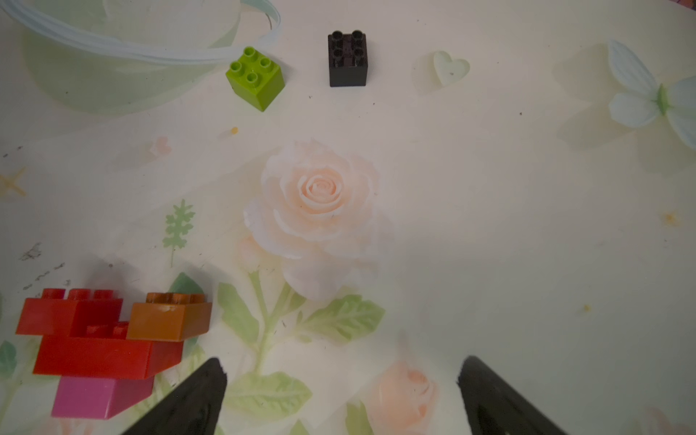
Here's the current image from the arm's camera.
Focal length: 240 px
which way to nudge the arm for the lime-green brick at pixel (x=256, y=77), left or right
Left, judging by the image.
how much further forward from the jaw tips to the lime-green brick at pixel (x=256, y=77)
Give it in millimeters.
About 154 millimeters, forward only.
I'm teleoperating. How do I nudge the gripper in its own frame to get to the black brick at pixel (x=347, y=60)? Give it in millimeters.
It's 3 millimeters right, 113 millimeters up and 172 millimeters forward.
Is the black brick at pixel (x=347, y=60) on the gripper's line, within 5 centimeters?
no
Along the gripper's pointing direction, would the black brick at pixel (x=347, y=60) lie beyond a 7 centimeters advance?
yes
